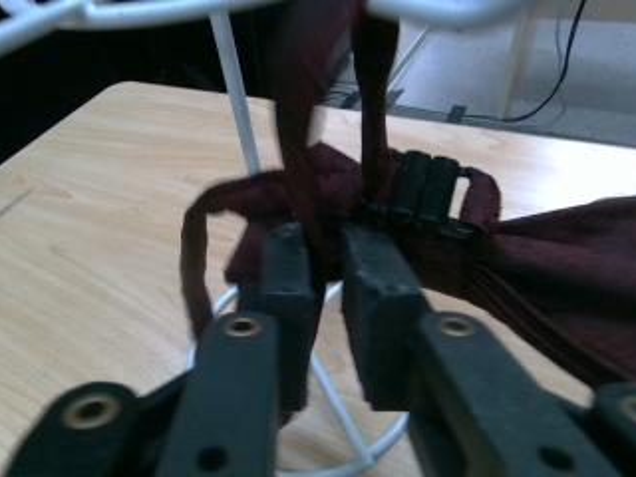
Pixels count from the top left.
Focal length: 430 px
Input: Let me know how far beyond point (587, 452) point (565, 165) sits along the viewing direction. Answer in mm. Leave out the unit.
Output: 282
Input: What distance is point (213, 348) from the camera at in mm? Leave out the unit.
Output: 65
Input: Distance from camera to point (346, 128) minus distance to point (60, 358): what is it in mm? Leave out the unit.
Output: 132
Input: Could you check if point (257, 140) is closer to the camera than 190mm?
Output: no
Input: How far is point (324, 318) from me, looking through this camera in mm? Leave out the unit.
Output: 263
